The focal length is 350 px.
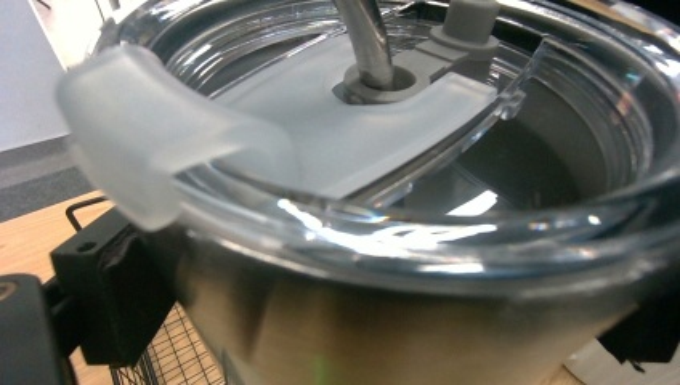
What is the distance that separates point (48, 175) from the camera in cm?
137.7

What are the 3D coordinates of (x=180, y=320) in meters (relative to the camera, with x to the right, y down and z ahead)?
(-0.136, 0.108, 0.295)

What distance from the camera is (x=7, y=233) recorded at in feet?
1.179

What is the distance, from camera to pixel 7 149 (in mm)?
1397

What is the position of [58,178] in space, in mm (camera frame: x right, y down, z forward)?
(-1114, -55, 1364)

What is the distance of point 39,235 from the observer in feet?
1.178

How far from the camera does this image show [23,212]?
1228 millimetres

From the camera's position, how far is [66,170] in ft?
4.604

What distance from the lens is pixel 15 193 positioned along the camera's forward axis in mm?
1295

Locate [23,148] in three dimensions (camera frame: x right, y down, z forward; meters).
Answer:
(-1.369, -0.192, 1.491)

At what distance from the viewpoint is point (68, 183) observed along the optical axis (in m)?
1.347

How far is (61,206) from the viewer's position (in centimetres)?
39.1
